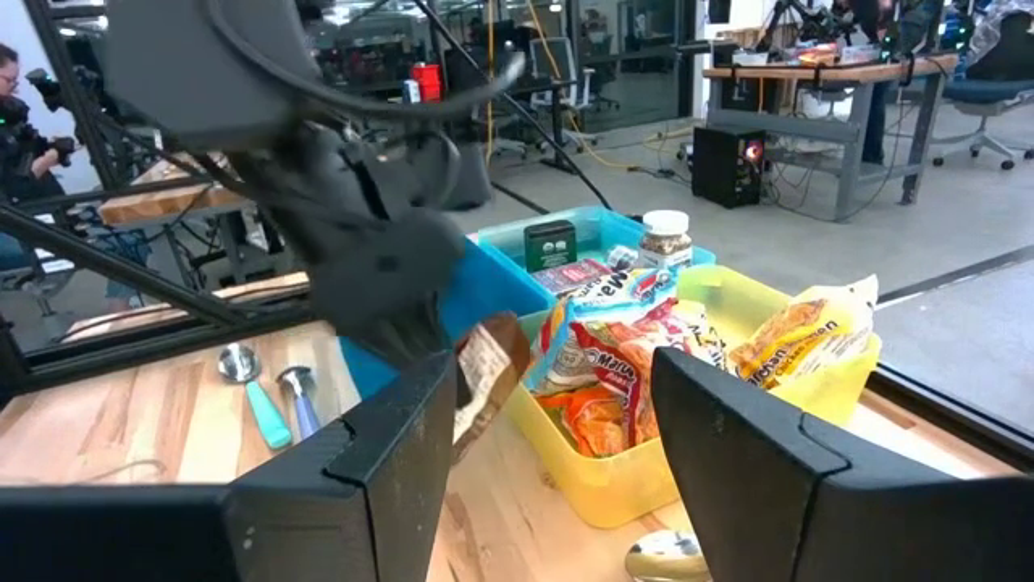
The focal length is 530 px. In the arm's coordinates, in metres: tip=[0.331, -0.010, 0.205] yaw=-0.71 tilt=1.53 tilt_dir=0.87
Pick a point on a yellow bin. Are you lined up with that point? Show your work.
Yellow bin: at (617, 485)
Going straight down, the gripper lands: below the image
Offset right in the image ≈ 0.027 m
Offset up in the image ≈ 0.148 m
Image right, in the arm's axes = (cos(yaw), sin(yaw)) = (cos(-0.71), sin(-0.71)) = (0.758, -0.652)
Image up, in the arm's axes = (-sin(yaw), cos(yaw)) = (0.652, 0.758)
Move = offset right * image right + offset up * image up = 0.027 * (0.758, -0.652) + 0.148 * (0.652, 0.758) = (0.117, 0.095) m
Target = tip + move = (0.331, -0.010) + (0.117, 0.095) = (0.448, 0.085) m
Distance to move = sqrt(0.117^2 + 0.095^2) = 0.151 m
Lined up (within 0.02 m)? 0.151 >= 0.02, so no
